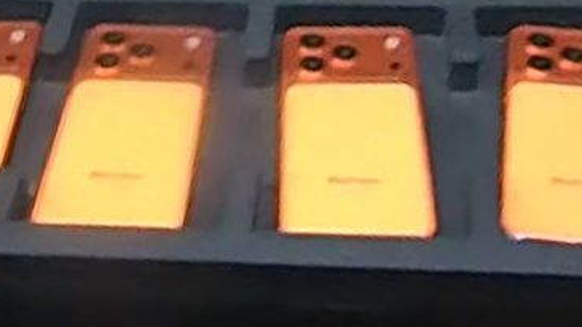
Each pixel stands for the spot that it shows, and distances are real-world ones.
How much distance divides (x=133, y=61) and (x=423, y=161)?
179 mm

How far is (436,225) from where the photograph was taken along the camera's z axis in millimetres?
479

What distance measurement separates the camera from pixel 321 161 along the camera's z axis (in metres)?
0.510

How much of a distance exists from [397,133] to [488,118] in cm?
5.1

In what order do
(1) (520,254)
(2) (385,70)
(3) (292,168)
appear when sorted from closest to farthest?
(1) (520,254) < (3) (292,168) < (2) (385,70)

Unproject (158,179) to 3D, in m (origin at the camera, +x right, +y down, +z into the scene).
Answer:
(-0.067, 0.008, 0.505)

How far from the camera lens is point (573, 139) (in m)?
0.518

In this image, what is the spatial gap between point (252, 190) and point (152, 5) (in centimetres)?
16.3

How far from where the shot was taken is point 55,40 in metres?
0.581

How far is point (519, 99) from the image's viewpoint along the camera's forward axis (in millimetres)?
545

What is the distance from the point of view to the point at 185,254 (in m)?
0.464

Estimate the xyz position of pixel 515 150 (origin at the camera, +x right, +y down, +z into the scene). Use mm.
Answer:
(116, -6, 517)

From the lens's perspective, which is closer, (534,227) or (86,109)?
(534,227)

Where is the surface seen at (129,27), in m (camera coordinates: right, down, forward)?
(-0.094, -0.079, 0.586)

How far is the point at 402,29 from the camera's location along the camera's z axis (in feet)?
1.906

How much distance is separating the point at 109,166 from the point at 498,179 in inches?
7.75

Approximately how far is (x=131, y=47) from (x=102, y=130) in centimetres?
6.9

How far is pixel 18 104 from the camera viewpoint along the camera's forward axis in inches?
21.62

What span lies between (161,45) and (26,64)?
7.8cm

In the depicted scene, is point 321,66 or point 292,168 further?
point 321,66

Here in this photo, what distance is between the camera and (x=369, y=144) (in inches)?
20.57

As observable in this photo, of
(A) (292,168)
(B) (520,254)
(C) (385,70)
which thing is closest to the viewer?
(B) (520,254)

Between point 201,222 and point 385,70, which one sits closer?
point 201,222
